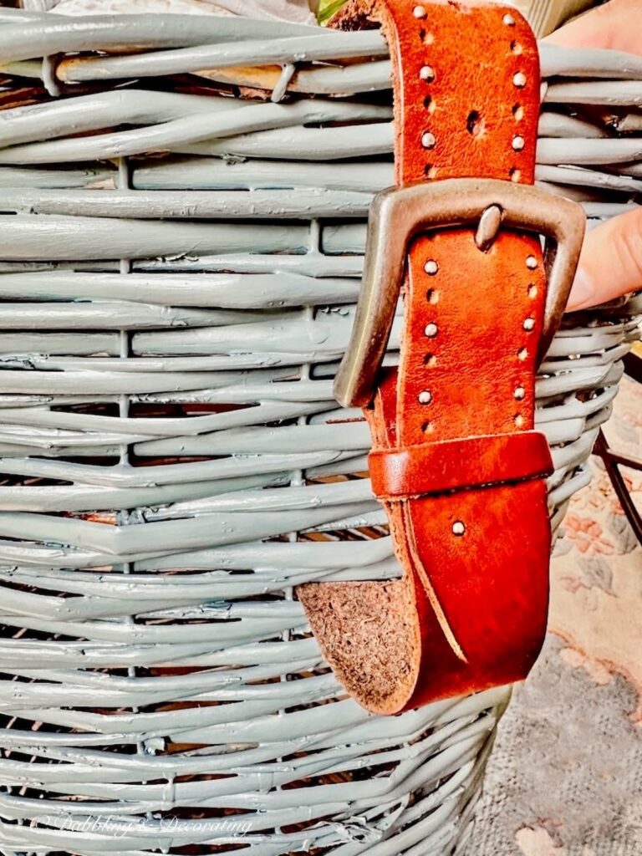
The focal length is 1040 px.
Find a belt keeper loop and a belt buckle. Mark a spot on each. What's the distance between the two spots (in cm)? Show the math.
Belt keeper loop: pixel (460, 465), depth ≈ 26.2 cm
Belt buckle: pixel (445, 212), depth ≈ 24.4 cm
Difference in the image plane ≈ 6.0 cm
Depth difference = 26.2 − 24.4 = 1.8 cm
Distance = √(difference in the image plane² + depth difference²) = √(6.0² + 1.8²) = 6.3 cm
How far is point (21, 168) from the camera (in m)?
0.25
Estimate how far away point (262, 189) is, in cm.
25.4
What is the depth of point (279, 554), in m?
0.30
